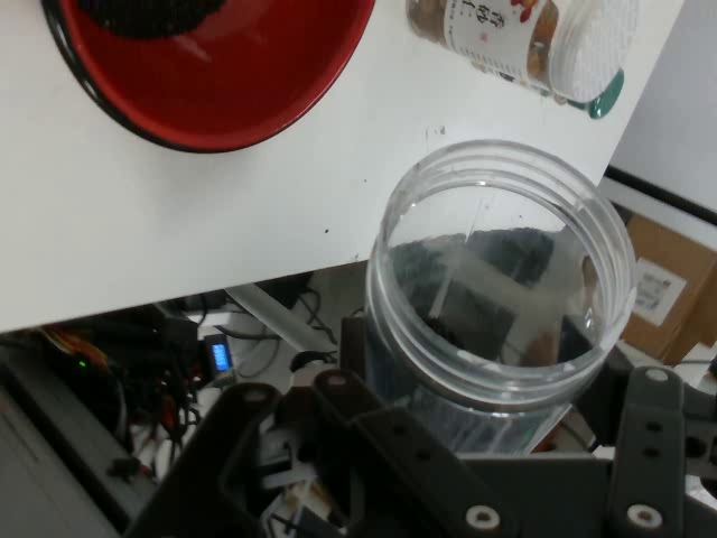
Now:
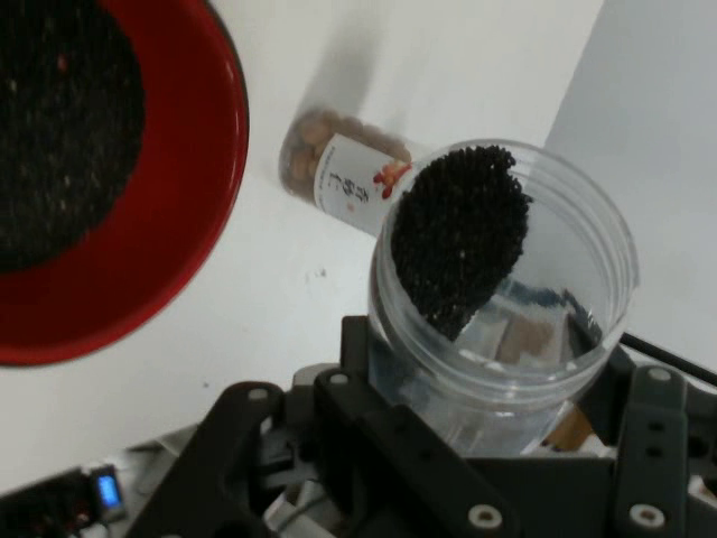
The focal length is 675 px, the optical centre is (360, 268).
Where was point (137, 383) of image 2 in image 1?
[265, 218]
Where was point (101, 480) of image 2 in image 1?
[215, 347]
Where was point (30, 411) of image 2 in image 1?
[172, 227]
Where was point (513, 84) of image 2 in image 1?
out of view
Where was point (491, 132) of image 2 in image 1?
out of view
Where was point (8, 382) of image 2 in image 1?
[153, 193]
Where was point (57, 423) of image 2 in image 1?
[195, 243]
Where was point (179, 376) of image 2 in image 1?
[303, 217]
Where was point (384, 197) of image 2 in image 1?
[522, 20]
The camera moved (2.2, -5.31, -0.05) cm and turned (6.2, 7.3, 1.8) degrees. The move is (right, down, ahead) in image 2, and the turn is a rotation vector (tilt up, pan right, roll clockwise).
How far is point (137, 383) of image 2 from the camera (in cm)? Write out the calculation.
Match in image 1: (265, 218)
Lens distortion: small
Corrected for the turn = (265, 218) rotated by (-6.2, -7.3, -1.8) degrees = (175, 295)
Shift in y = 295 - 383 = -88 px
Pixels from centre = 295 - 268 = 27 px
Depth = (focal length * move down - pixels from centre * move ahead) / shift = (675 * (-5.31) - 27 * (-0.05)) / (-88) = (-3584.25 - (-1.35)) / (-88) = -3582.9 / (-88) = 40.7 cm
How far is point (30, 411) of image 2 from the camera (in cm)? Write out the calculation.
Match in image 1: (172, 227)
Lens distortion: small
Corrected for the turn = (172, 227) rotated by (-6.2, -7.3, -1.8) degrees = (75, 308)
Shift in y = 308 - 411 = -103 px
Pixels from centre = 308 - 268 = 40 px
Depth = (focal length * move down - pixels from centre * move ahead) / shift = (675 * (-5.31) - 40 * (-0.05)) / (-103) = (-3584.25 - (-2)) / (-103) = -3582.25 / (-103) = 34.8 cm
